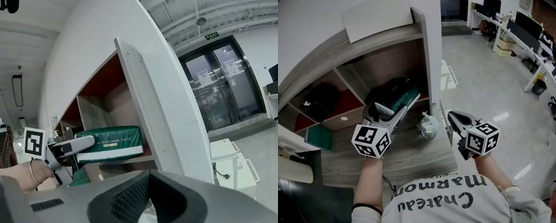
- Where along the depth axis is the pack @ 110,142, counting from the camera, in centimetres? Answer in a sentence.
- I'd say 21.5 cm.
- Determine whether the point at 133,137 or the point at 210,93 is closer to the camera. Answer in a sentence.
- Pretty sure it's the point at 133,137.
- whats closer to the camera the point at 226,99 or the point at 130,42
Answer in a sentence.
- The point at 130,42 sits closer.
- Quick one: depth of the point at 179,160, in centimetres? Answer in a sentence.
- It's roughly 26.9 cm from the lens.
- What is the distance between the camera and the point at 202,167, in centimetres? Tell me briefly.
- 23.9 cm.
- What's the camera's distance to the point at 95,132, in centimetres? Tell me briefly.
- 21.5 cm.
